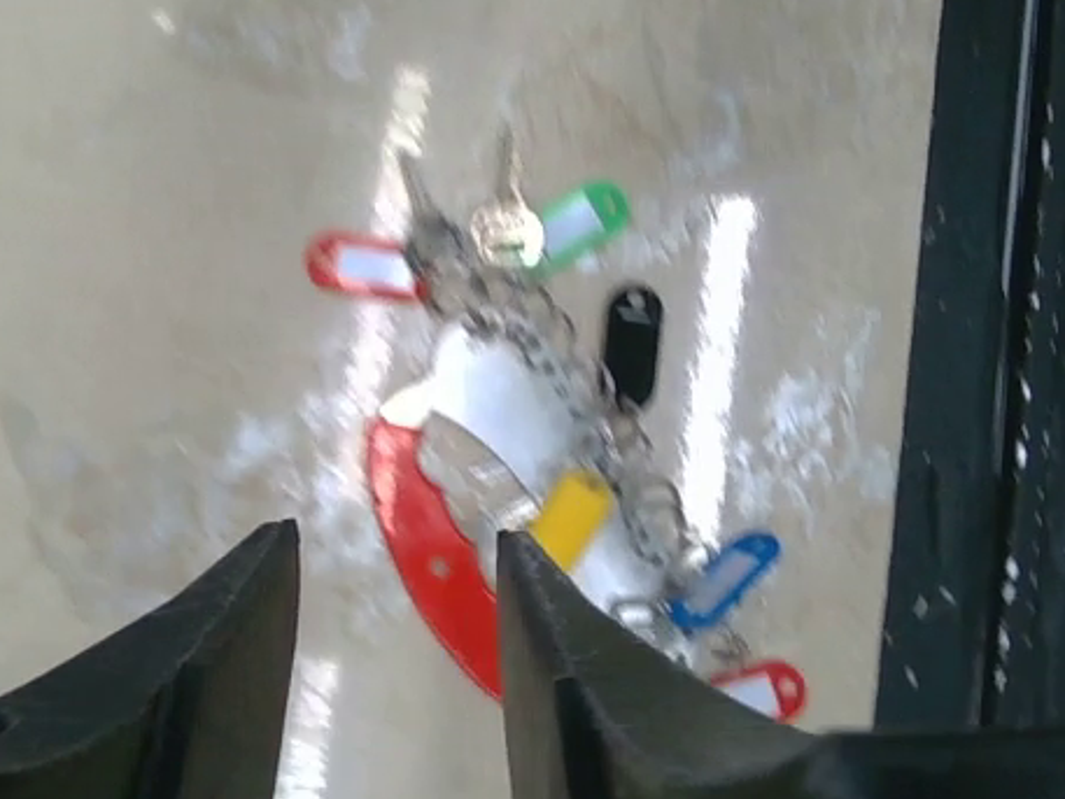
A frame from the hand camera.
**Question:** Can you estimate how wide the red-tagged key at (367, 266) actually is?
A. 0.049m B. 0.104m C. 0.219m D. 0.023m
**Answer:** D

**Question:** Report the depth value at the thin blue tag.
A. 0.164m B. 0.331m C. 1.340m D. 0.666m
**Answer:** B

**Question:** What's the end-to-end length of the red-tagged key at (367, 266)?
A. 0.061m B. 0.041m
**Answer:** B

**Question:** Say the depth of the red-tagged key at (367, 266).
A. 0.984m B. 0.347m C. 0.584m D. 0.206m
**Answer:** B

